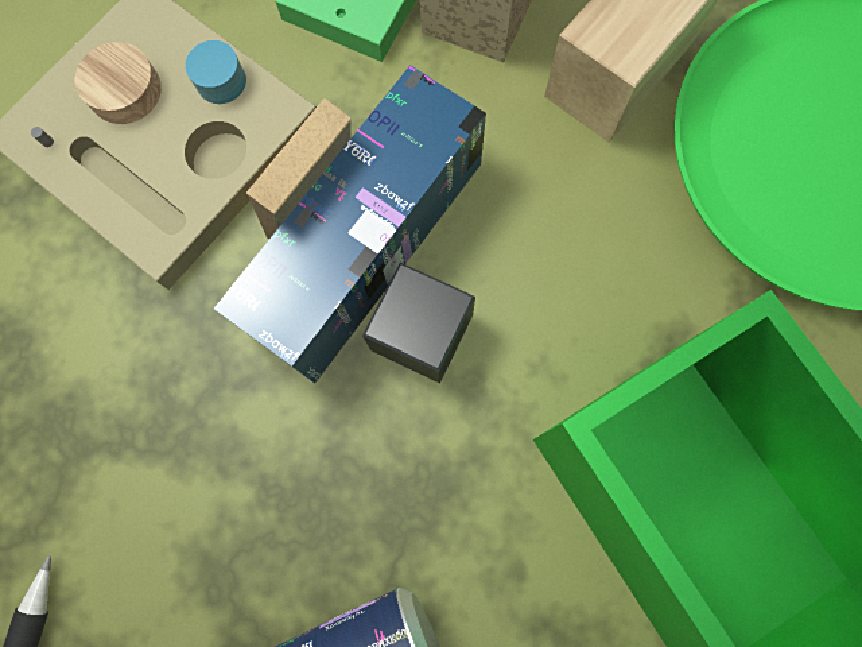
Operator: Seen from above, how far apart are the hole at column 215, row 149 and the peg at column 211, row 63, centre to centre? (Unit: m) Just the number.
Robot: 0.037
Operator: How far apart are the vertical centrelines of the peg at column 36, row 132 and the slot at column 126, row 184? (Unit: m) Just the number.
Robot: 0.048
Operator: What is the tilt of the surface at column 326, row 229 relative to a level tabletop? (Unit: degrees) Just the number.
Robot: 0
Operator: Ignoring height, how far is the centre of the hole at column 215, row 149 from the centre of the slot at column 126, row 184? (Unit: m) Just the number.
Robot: 0.046
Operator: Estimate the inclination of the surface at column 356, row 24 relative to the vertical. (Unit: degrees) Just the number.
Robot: 89
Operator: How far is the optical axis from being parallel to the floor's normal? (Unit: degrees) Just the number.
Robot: 13
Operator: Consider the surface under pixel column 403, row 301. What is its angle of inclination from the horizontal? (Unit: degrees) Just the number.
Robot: 0
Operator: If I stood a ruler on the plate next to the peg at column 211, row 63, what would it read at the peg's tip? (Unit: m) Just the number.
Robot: 0.016
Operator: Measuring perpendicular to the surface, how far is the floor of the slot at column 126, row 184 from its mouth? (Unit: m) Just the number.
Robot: 0.011
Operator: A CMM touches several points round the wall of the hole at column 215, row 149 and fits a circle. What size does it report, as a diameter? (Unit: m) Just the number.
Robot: 0.031
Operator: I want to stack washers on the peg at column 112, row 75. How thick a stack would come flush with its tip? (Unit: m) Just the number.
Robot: 0.013
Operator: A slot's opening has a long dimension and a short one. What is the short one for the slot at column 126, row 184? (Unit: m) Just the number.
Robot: 0.013
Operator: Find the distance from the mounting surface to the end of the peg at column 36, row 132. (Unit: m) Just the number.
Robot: 0.010
